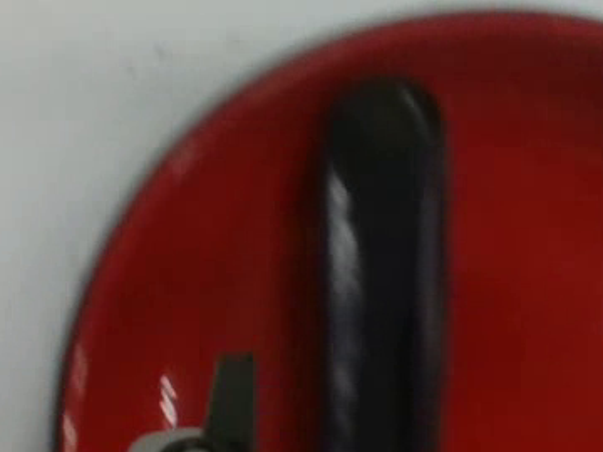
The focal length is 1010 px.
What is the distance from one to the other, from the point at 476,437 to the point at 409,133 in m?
0.093

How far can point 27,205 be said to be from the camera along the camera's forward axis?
1.152 ft

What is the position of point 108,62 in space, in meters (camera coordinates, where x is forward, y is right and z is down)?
(0.366, -0.070, -0.059)

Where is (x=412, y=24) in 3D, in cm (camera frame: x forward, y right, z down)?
(31.5, 3.5, -6.3)

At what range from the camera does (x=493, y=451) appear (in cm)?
30.2

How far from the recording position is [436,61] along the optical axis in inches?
12.63

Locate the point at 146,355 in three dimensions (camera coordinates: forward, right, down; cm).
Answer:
(31.4, -4.8, 4.0)

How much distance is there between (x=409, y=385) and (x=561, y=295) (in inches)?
2.54

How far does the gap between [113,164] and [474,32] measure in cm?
13.1

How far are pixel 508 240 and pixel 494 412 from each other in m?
0.055

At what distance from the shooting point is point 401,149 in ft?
0.971

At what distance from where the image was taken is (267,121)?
31.8 centimetres

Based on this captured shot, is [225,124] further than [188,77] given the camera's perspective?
No

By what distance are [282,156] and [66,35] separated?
0.345 feet

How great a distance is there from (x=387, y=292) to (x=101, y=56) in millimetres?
150

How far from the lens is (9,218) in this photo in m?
0.350

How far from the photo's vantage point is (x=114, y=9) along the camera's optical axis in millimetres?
374

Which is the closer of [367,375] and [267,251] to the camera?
[367,375]

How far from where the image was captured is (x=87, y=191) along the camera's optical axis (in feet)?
1.146

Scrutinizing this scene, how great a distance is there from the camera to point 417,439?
280 mm
